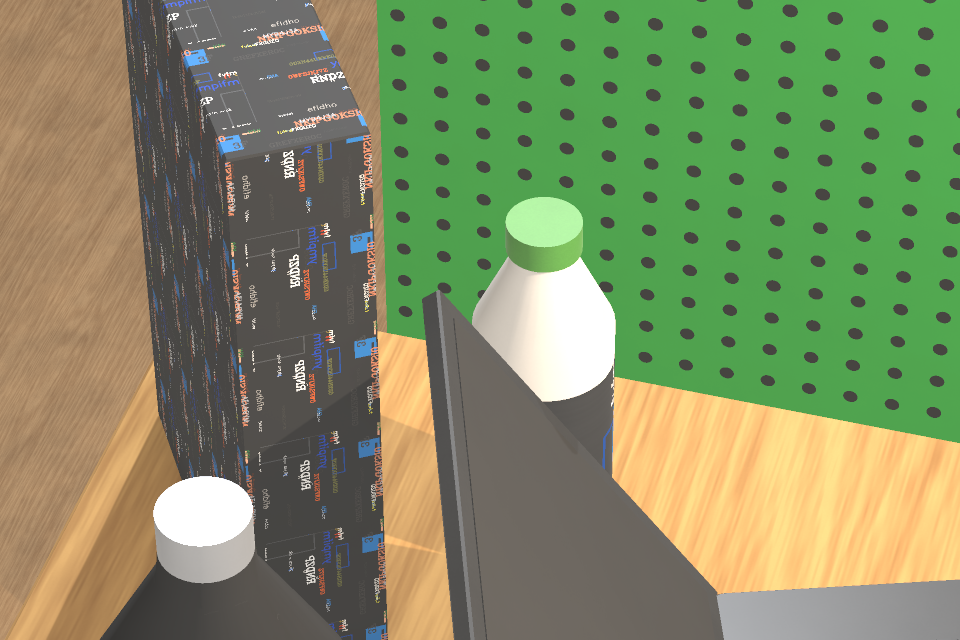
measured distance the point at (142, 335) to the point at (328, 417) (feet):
5
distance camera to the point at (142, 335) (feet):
9
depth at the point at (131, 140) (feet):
10
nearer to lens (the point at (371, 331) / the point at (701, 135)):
point at (371, 331)
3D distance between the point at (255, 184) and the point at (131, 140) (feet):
6
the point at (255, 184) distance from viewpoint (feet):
4
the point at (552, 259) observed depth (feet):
5
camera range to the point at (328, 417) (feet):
5
